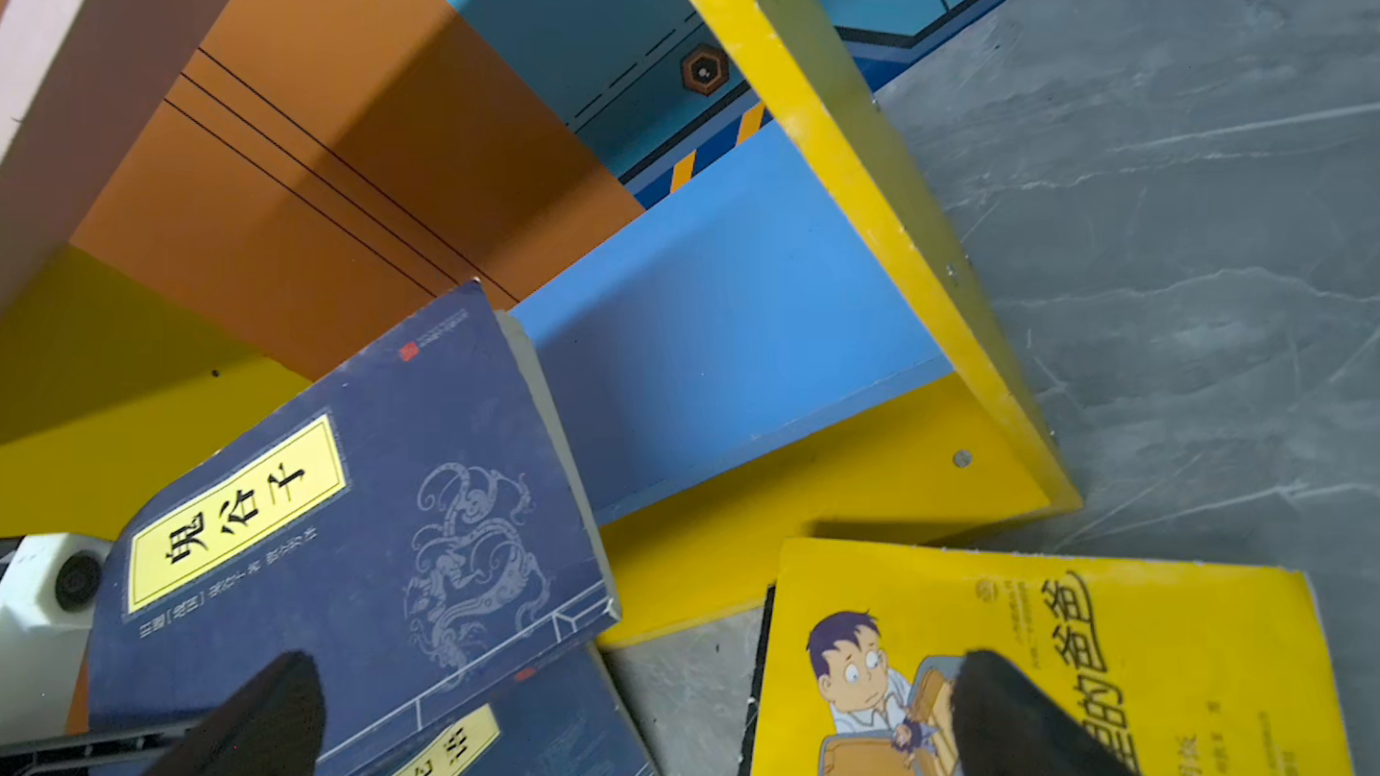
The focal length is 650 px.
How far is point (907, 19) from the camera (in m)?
0.556
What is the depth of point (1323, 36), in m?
0.346
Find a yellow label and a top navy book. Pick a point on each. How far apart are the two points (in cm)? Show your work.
Yellow label: pixel (293, 478), depth ≈ 24.4 cm
Top navy book: pixel (382, 534), depth ≈ 22.3 cm
Difference across the image ≈ 4.4 cm
Depth difference = 24.4 − 22.3 = 2.1 cm
Straight-line distance = √(difference across the image² + depth difference²) = √(4.4² + 2.1²) = 4.9 cm
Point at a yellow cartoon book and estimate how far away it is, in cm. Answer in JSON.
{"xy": [1183, 654], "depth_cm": 23.2}
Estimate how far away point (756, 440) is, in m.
0.276
